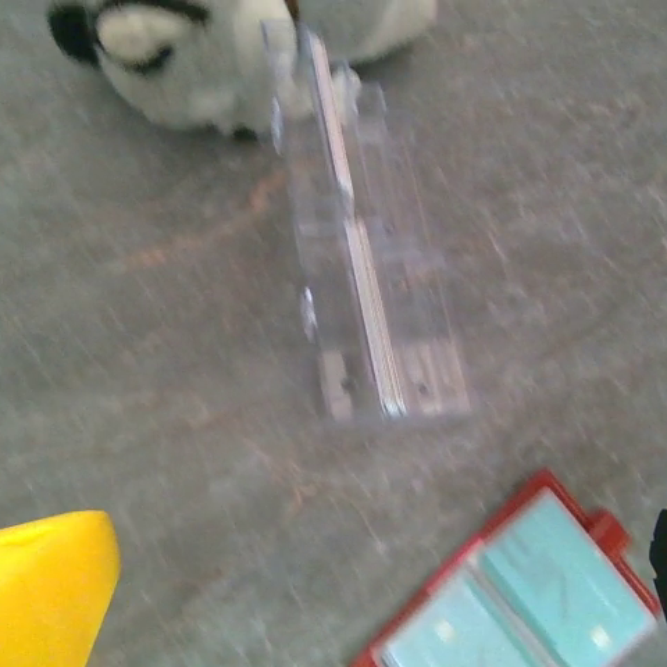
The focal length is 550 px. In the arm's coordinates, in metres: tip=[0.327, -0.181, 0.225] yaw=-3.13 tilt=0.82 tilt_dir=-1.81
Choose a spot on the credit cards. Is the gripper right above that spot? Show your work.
Credit cards: pixel (355, 250)
Going straight down, the gripper lands at: (282, 529)
Error right in the picture: about 0.017 m
Error up in the picture: about 0.116 m
Picture right, in the arm's axes = (cos(yaw), sin(yaw)) = (cos(-3.13), sin(-3.13)) = (-1.000, -0.012)
Picture up, in the arm's axes = (-sin(yaw), cos(yaw)) = (0.012, -1.000)
Move = error right * picture right + error up * picture up = 0.017 * (-1.000, -0.012) + 0.116 * (0.012, -1.000) = (-0.016, -0.116) m
Target = tip + move = (0.327, -0.181) + (-0.016, -0.116) = (0.311, -0.297) m
Distance to move = sqrt((-0.016)^2 + (-0.116)^2) = 0.117 m
Lined up (within 0.02 m)? 0.117 >= 0.02, so no
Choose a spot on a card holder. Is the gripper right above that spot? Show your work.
Card holder: pixel (528, 595)
Going straight down, the gripper lands at: (282, 529)
Error right in the picture: about 0.134 m
Error up in the picture: about -0.035 m
Picture right, in the arm's axes = (cos(yaw), sin(yaw)) = (cos(-3.13), sin(-3.13)) = (-1.000, -0.012)
Picture up, in the arm's axes = (-sin(yaw), cos(yaw)) = (0.012, -1.000)
Move = error right * picture right + error up * picture up = 0.134 * (-1.000, -0.012) + (-0.035) * (0.012, -1.000) = (-0.134, 0.033) m
Target = tip + move = (0.327, -0.181) + (-0.134, 0.033) = (0.193, -0.148) m
Distance to move = sqrt((-0.134)^2 + 0.033^2) = 0.138 m
Lined up (within 0.02 m)? 0.138 >= 0.02, so no
